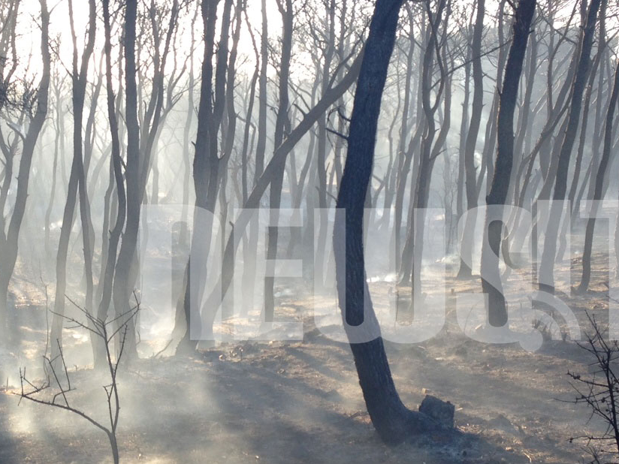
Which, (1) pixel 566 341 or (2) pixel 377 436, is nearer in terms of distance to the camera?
(2) pixel 377 436

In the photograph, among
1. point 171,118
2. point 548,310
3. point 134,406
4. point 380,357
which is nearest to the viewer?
point 380,357

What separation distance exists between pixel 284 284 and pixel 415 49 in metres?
20.3

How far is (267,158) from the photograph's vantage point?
43645mm

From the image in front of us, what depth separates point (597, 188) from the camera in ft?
58.5

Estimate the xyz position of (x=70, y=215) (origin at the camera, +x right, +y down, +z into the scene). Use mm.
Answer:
(-5695, -412, 18493)

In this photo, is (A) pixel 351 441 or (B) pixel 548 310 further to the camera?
(B) pixel 548 310

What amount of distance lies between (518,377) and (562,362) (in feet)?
2.90

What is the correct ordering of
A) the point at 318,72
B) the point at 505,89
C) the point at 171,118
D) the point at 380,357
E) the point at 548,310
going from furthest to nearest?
the point at 171,118, the point at 318,72, the point at 548,310, the point at 505,89, the point at 380,357

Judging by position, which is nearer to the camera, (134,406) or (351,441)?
(351,441)

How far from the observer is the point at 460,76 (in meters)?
41.5

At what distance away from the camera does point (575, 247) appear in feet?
90.2

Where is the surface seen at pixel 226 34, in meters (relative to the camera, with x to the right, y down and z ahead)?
(-1.56, -3.68, 14.86)

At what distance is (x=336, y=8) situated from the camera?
23324 millimetres

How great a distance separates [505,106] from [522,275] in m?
8.05

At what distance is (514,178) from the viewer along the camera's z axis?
29.5 meters

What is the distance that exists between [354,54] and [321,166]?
6.08 metres

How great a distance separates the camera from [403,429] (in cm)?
838

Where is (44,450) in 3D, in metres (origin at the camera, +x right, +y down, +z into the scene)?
(-3.00, 2.49, 8.68)

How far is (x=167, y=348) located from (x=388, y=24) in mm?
9071

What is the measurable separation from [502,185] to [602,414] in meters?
8.30

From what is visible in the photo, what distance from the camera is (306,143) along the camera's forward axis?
4412 cm

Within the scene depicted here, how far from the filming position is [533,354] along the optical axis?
12399 mm
